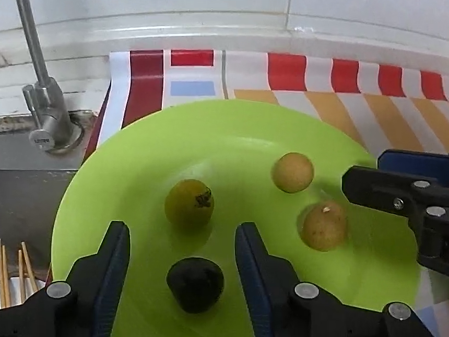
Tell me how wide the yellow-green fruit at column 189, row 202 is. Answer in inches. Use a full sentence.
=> A gripper closing on the yellow-green fruit at column 189, row 202 needs an opening of about 1.1 inches.
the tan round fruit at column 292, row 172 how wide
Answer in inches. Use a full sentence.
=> The tan round fruit at column 292, row 172 is approximately 1.1 inches in width.
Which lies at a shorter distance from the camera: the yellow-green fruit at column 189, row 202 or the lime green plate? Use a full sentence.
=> Measured from the camera, the closer of the yellow-green fruit at column 189, row 202 and the lime green plate is the yellow-green fruit.
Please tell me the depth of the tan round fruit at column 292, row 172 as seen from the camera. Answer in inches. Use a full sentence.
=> The z-distance from the camera to the tan round fruit at column 292, row 172 is 7.7 inches.
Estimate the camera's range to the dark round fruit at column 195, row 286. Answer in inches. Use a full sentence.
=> The distance from the camera to the dark round fruit at column 195, row 286 is 5.3 inches.
